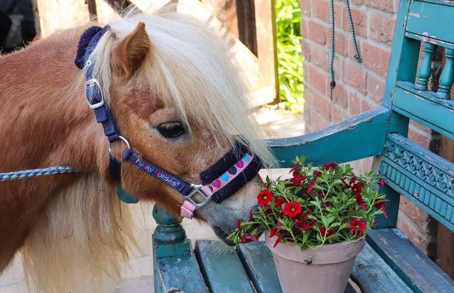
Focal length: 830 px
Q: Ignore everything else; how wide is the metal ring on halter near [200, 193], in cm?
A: 3.5 cm
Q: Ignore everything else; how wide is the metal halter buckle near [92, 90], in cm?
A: 2.9 cm
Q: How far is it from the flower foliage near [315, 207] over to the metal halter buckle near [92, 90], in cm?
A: 42.6 cm
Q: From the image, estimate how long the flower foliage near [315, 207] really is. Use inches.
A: 10.1 in
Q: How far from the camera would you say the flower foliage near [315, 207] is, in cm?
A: 136.5 cm
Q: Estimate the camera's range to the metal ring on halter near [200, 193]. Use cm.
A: 142.9 cm
